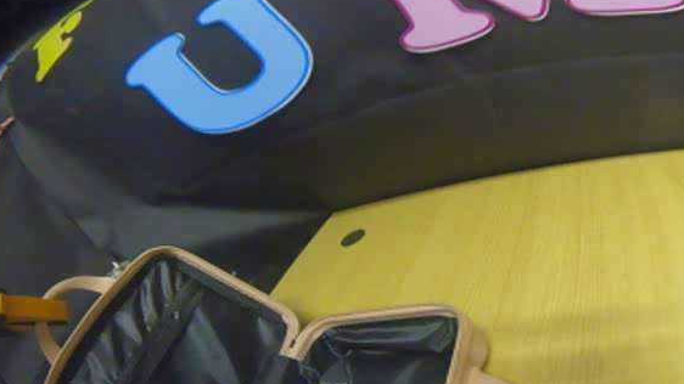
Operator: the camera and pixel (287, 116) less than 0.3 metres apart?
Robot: No
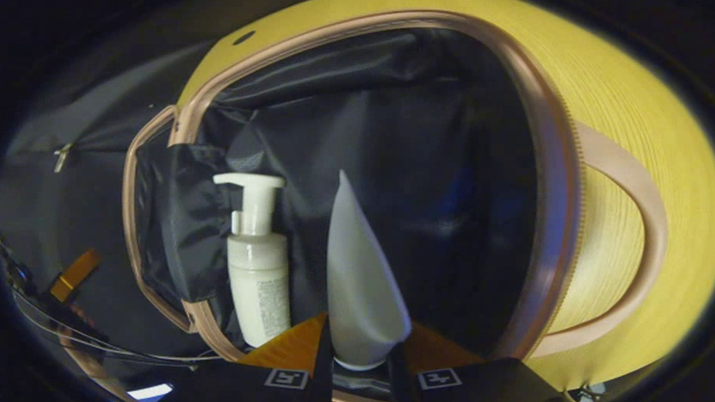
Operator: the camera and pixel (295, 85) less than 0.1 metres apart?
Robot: No
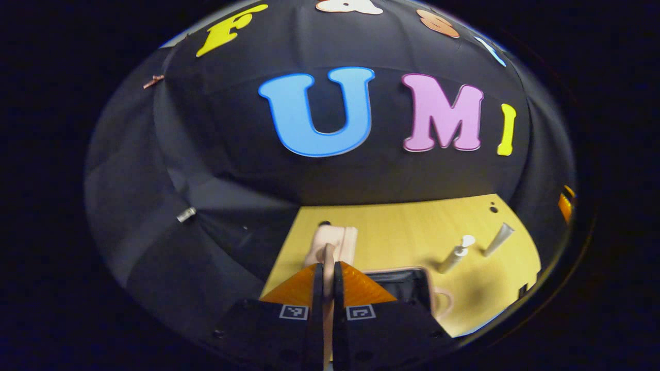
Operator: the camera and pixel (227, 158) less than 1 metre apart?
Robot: Yes
